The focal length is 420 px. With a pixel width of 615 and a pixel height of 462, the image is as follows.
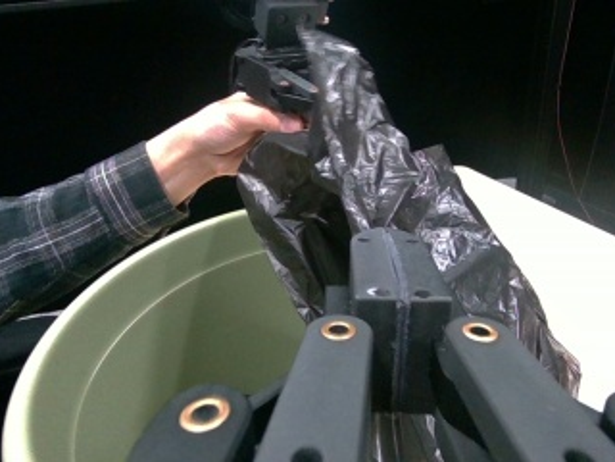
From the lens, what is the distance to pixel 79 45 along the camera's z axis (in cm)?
102.0

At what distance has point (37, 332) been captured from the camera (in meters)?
0.490

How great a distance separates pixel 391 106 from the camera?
1344 mm

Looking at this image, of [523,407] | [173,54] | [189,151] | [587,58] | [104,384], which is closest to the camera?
[523,407]

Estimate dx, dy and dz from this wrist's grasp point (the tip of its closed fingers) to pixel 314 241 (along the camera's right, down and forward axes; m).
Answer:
(-0.015, -0.002, 0.065)

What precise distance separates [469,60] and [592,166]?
0.625 metres

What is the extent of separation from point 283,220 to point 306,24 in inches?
8.69

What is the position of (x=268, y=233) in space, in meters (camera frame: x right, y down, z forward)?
(-0.017, 0.001, 0.184)

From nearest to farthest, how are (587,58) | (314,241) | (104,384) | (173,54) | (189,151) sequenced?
(314,241) < (104,384) < (189,151) < (173,54) < (587,58)

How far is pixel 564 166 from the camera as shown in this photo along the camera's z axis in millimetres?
1538

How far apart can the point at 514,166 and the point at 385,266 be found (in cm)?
178.3

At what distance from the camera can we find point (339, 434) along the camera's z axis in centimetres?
4.9

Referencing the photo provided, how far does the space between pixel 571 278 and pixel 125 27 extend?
107.9 cm

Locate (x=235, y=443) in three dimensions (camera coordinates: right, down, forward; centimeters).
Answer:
(-0.9, 2.5, 5.1)

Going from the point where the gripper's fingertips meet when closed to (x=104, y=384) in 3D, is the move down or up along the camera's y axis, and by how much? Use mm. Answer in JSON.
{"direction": "down", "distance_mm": 70}

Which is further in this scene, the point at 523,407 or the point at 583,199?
the point at 583,199

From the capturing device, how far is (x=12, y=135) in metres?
1.066

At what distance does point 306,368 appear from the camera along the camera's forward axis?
0.061 metres

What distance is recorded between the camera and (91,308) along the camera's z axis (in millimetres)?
222

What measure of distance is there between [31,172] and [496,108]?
58.22 inches

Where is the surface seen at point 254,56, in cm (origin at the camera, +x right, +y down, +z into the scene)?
(-3.9, -13.0, 31.6)

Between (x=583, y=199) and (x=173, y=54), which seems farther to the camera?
(x=583, y=199)

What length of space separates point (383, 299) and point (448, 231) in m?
0.094

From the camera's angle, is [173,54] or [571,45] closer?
[173,54]

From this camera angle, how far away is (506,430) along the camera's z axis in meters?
0.049

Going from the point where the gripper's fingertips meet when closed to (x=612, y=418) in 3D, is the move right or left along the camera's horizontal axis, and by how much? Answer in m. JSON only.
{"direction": "right", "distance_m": 0.021}

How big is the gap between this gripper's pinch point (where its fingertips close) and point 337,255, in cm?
6.4
